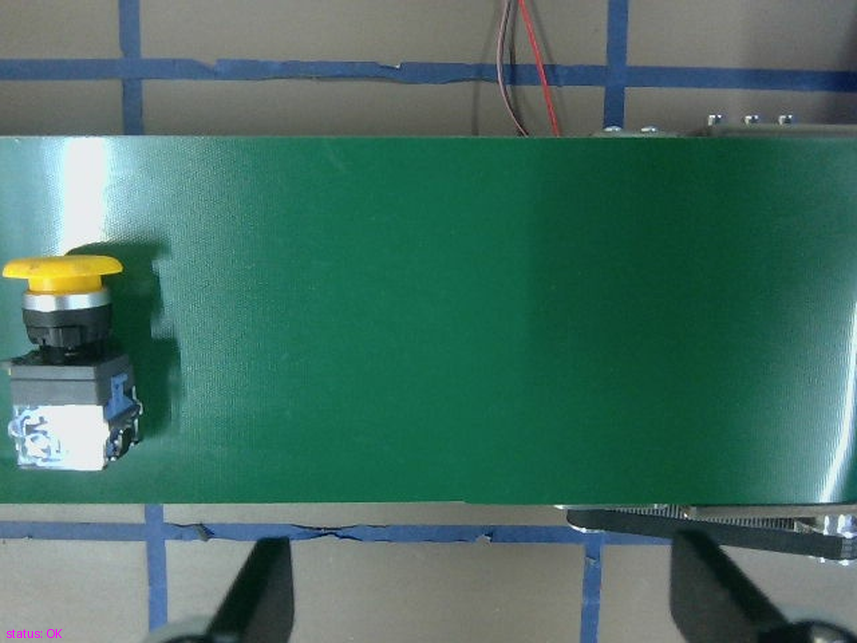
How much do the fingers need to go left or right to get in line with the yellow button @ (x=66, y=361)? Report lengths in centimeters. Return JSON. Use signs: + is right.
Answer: {"right_cm": -14.8}
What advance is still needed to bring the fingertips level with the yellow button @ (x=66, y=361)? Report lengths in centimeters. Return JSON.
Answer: {"value_cm": 7.5}
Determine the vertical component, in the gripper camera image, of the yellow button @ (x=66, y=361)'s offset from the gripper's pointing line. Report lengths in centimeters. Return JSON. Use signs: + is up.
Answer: {"up_cm": 3.4}
